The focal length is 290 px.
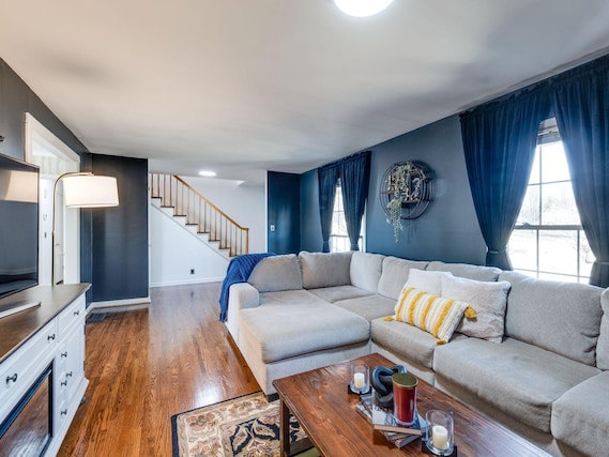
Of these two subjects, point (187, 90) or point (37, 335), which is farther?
point (187, 90)

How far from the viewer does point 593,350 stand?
5.28 feet

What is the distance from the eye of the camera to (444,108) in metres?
2.74

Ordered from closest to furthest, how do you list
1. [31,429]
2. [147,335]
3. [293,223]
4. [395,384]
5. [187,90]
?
1. [395,384]
2. [31,429]
3. [187,90]
4. [147,335]
5. [293,223]

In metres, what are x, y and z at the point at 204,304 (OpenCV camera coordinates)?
(-1.58, 1.21, 4.79)

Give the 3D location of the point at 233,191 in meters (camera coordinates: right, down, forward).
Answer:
(-1.80, -0.97, 7.70)

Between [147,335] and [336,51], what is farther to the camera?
[147,335]

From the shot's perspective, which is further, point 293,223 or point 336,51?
point 293,223

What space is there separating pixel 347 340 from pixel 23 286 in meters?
2.13

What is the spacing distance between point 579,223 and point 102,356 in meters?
4.23

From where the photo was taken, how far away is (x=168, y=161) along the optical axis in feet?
16.1

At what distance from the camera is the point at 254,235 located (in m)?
7.95

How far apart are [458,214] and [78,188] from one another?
3.43m

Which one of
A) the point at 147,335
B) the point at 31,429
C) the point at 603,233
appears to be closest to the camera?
the point at 31,429

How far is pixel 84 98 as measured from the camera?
2.61 m

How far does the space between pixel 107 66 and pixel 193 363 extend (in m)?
2.46

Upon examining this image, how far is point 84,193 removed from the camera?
8.35ft

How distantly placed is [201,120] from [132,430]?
8.65 feet

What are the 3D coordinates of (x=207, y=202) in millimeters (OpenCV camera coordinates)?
(-2356, -627, 7311)

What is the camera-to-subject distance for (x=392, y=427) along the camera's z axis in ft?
3.79

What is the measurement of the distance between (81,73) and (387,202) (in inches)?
125

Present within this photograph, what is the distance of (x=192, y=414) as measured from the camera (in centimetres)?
201

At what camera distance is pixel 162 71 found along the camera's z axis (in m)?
2.13
